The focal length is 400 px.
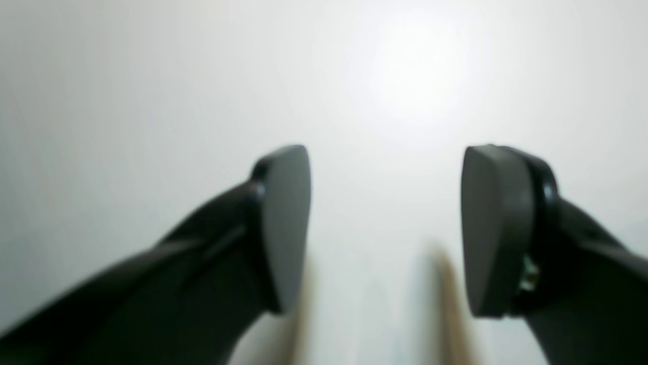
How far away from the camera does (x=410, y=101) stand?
0.164 m

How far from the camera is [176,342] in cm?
6.8

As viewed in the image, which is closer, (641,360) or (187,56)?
(641,360)

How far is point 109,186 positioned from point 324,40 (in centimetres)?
10.9

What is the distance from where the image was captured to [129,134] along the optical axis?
0.186 m

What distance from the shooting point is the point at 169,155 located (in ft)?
0.593

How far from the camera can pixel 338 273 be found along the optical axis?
15.6 centimetres

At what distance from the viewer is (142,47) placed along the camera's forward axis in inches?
7.60

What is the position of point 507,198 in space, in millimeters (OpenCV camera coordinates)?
(36, 3, 74)

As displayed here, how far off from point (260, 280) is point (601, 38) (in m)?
0.166

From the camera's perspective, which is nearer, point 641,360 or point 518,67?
point 641,360

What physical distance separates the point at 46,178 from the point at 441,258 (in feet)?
0.551

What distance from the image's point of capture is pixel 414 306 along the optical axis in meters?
0.148

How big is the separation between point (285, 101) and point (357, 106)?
0.031 metres

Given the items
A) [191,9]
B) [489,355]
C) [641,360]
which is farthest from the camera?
[191,9]

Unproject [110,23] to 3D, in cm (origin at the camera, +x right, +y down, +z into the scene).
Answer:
(-9.3, -7.1, 19.9)

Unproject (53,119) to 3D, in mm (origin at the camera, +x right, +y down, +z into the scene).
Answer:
(-114, -27, 194)

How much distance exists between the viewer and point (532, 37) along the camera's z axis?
15.9 cm

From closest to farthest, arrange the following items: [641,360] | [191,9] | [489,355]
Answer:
[641,360], [489,355], [191,9]

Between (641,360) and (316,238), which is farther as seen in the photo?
(316,238)

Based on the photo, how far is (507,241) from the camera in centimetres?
7.4

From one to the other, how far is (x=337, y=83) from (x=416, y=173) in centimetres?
5.1

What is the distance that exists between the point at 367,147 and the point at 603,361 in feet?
0.383
